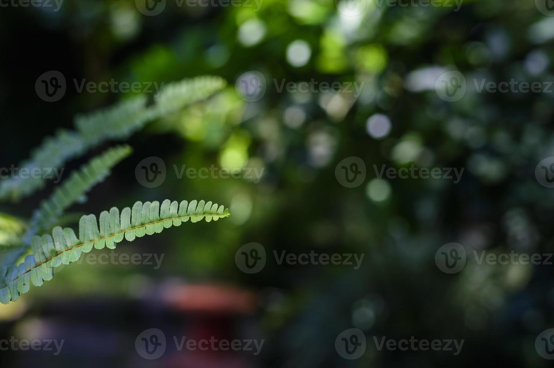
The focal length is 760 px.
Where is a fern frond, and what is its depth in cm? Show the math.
Pixel: (75, 187)
Opposite edges: (26, 234), (125, 144)
Size in pixels = √((125 - 26)² + (234 - 144)²) = 134 px
Real size ≈ 15.0 cm
Depth = focal length · real size / size in pixels = 760 · 15.0 / 134 = 85.1 cm
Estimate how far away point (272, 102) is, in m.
1.17
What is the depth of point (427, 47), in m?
1.14
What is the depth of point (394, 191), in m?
1.16
